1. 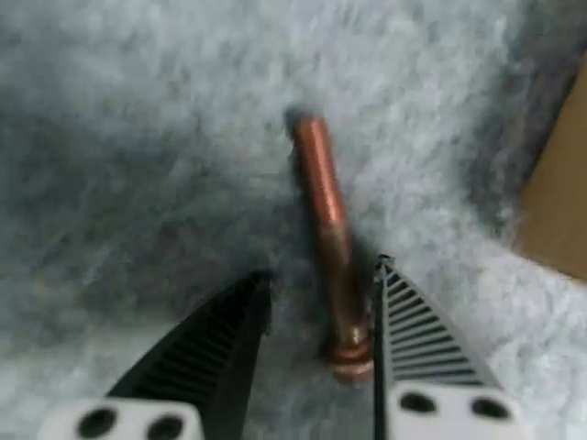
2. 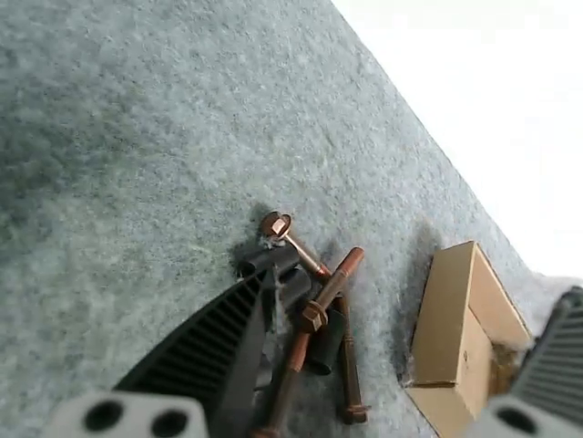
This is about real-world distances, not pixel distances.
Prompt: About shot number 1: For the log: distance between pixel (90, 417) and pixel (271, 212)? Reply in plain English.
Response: A straight line from pixel (90, 417) to pixel (271, 212) would be 6.6 centimeters long.

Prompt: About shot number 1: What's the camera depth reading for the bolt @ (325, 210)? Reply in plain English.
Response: The estimated depth of the bolt @ (325, 210) from the camera is 11.4 centimeters.

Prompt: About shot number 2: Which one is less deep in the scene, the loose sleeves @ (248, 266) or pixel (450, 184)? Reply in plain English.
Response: Comparing the loose sleeves @ (248, 266) and pixel (450, 184), the smaller distance from the camera belongs to the loose sleeves @ (248, 266).

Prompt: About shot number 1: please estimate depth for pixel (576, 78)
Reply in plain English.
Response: Along the camera's viewing axis, pixel (576, 78) is 13.4 centimeters out.

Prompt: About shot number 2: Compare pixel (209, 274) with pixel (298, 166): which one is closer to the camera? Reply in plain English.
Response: Checking pixel (209, 274) against pixel (298, 166), the one with less depth is pixel (209, 274).

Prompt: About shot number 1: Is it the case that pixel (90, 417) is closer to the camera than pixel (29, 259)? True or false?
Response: True

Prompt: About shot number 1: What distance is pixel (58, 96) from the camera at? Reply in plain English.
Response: Looking through the camera, pixel (58, 96) is about 10.3 centimeters away.

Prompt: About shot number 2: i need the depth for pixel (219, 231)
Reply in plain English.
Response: The distance between the lens and pixel (219, 231) is 21.2 centimeters.

